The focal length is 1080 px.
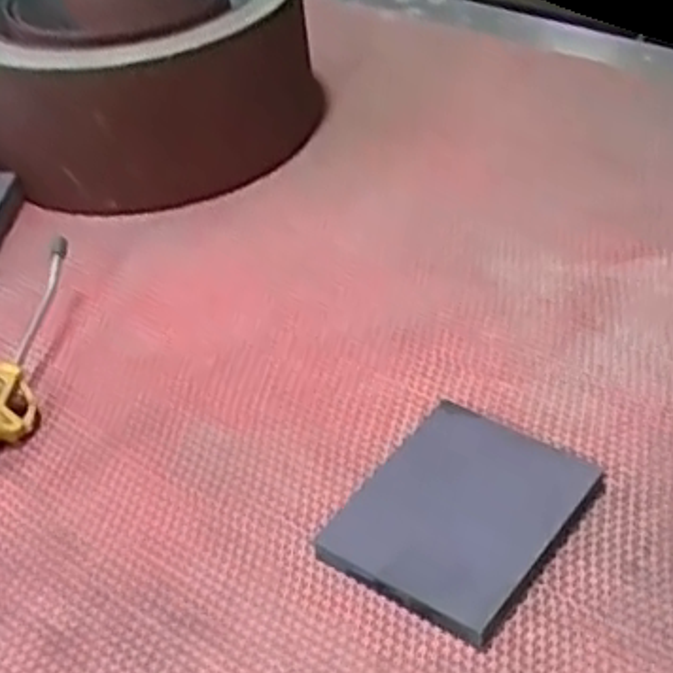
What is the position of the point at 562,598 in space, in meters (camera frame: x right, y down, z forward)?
(0.108, 0.126, 0.509)

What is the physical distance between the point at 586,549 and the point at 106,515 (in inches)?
10.10

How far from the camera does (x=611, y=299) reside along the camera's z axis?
67.2 centimetres

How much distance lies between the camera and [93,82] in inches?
29.96

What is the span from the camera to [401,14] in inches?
40.87

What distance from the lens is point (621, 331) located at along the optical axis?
65.0 centimetres

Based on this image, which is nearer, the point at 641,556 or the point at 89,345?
the point at 641,556

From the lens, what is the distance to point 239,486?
58.8 centimetres

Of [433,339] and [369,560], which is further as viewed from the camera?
[433,339]

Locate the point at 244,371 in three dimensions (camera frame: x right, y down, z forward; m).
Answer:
(-0.054, 0.021, 0.636)

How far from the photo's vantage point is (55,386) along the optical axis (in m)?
0.67

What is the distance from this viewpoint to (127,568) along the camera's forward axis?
1.805 feet

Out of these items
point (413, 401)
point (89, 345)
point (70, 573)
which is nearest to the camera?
point (70, 573)

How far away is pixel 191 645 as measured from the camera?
51.1 cm

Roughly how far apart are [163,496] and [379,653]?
0.16 m

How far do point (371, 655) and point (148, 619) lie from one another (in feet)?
0.37

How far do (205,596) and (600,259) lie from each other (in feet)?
1.13

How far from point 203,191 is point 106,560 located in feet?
1.14

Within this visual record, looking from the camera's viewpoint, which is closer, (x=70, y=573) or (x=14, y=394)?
(x=70, y=573)

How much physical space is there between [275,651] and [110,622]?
0.279ft

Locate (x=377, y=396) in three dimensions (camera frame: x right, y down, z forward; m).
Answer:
(0.023, 0.034, 0.617)

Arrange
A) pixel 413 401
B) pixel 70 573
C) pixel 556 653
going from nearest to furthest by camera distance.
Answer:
pixel 556 653 < pixel 70 573 < pixel 413 401

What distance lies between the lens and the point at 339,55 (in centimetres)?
97.4
